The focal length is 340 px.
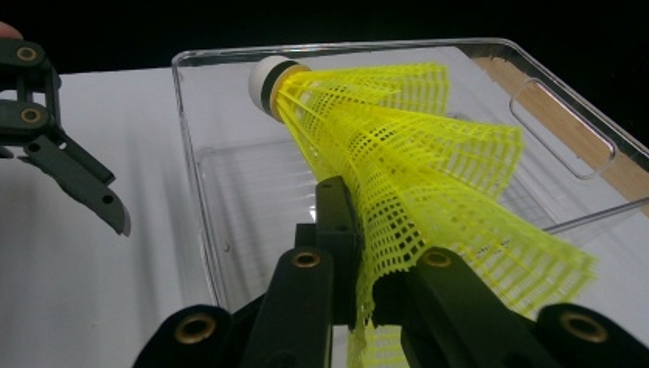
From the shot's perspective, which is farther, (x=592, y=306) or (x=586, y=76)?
(x=586, y=76)

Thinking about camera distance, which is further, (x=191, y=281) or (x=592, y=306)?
(x=592, y=306)

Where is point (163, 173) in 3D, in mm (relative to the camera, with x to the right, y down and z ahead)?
(-109, -7, 226)

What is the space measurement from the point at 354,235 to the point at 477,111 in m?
0.31

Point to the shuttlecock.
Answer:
(398, 168)

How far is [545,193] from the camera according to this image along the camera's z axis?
281 mm

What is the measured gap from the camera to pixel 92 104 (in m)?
0.25

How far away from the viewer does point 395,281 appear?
73mm

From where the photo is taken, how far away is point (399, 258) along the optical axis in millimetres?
74

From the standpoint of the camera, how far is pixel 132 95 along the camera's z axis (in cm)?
26.6

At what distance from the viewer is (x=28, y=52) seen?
0.11m

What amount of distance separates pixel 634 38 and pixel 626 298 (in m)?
1.28

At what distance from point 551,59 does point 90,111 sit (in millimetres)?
1433

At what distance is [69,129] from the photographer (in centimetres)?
23.4

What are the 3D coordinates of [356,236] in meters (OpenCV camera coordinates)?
(0.007, 0.012, 0.078)

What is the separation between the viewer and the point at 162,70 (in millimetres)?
291

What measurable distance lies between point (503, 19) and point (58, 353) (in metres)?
1.41

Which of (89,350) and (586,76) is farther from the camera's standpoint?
(586,76)
